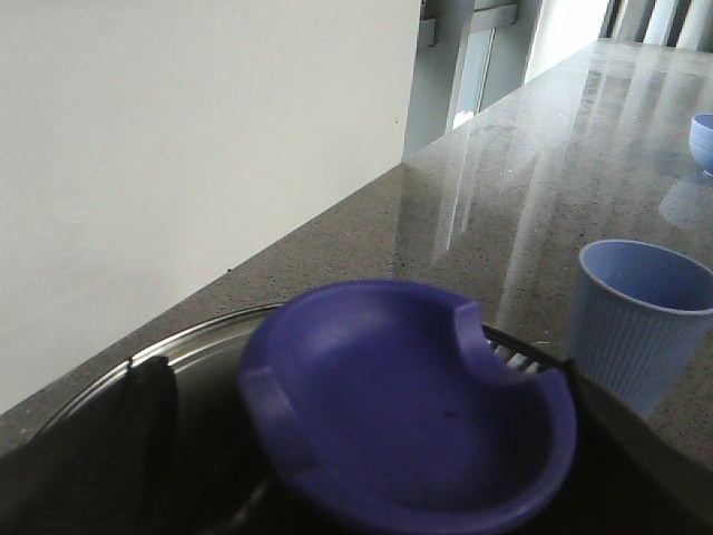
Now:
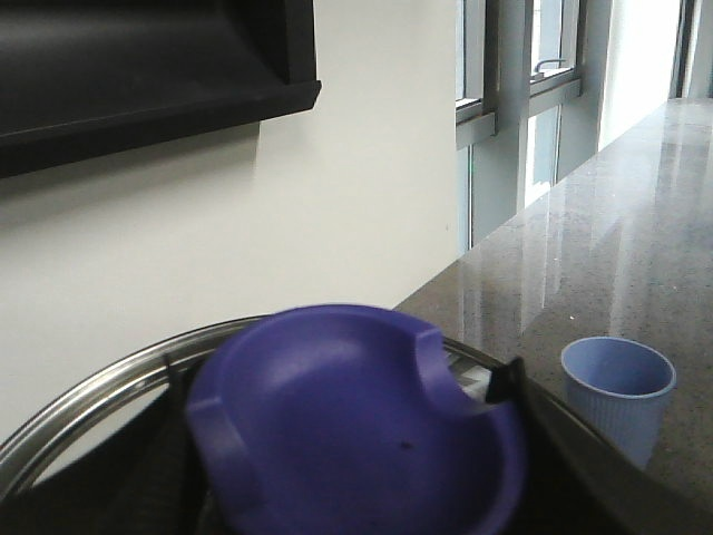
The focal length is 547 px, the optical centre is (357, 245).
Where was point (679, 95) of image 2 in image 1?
[608, 35]
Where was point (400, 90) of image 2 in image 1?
out of view
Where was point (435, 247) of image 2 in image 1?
[381, 142]
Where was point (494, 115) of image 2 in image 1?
[434, 22]
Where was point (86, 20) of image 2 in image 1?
out of view
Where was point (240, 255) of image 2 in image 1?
[136, 87]
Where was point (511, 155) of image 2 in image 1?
[447, 71]
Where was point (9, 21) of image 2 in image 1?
out of view
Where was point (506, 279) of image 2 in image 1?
[458, 187]
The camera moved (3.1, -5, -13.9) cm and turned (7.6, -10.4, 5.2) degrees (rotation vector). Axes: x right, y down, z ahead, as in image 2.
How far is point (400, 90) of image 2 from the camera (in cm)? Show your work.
Same point in image 1: out of view, so can't triangulate
Depth: about 67.2 cm
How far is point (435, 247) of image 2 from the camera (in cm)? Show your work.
Same point in image 1: (381, 142)
Lens distortion: small
Corrected for the turn = (381, 142) rotated by (-7.6, 10.4, -5.2) degrees = (475, 208)
Shift in x = 475 - 435 = 40 px
Pixels from centre = 475 - 357 = 118 px
Depth = (focal length * move right - pixels from centre * move ahead) / shift = (547 * 3.1 - 118 * (-13.9)) / 40 = (1695.7 - (-1640.2)) / 40 = 3335.9 / 40 = 83.4 cm
